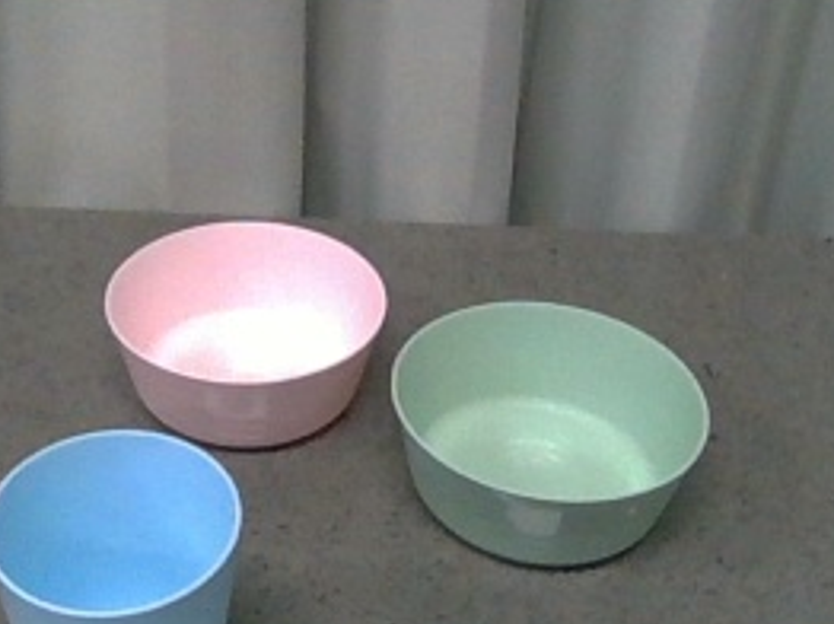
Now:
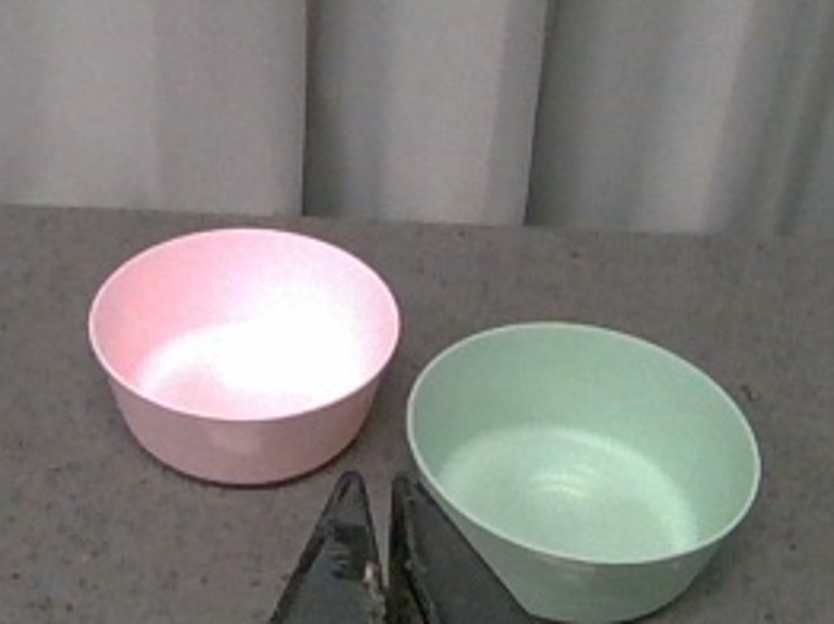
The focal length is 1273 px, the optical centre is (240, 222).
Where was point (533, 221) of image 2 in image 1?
[515, 220]
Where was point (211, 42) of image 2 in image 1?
[216, 53]
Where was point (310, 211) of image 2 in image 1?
[308, 212]
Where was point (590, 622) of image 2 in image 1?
[557, 563]
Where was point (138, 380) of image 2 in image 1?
[150, 351]
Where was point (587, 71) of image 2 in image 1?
[564, 81]
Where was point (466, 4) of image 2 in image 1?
[450, 18]
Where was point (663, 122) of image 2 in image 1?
[635, 128]
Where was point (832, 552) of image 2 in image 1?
[780, 506]
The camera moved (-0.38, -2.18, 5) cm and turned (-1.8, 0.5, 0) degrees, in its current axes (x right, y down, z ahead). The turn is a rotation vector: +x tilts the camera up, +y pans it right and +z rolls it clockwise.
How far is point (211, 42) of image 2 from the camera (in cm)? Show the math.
Same point in image 1: (216, 53)
Lens distortion: small
Corrected for the turn = (216, 53) rotated by (1.8, -0.5, 0) degrees = (205, 12)
Shift in y = 12 - 42 = -30 px
Pixels from centre = 12 - 222 = -210 px
Depth = (focal length · move down - pixels from centre · move ahead) / shift = (1273 · (-2.18) - (-210) · 5) / (-30) = (-2775.14 - (-1050)) / (-30) = -1725.14 / (-30) = 57.5 cm
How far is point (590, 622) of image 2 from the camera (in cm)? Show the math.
Same point in image 1: (557, 563)
Lens distortion: small
Corrected for the turn = (557, 563) rotated by (1.8, -0.5, 0) degrees = (543, 520)
Shift in y = 520 - 622 = -102 px
Pixels from centre = 520 - 222 = 298 px
Depth = (focal length · move down - pixels from centre · move ahead) / shift = (1273 · (-2.18) - 298 · 5) / (-102) = (-2775.14 - 1490) / (-102) = -4265.14 / (-102) = 41.8 cm
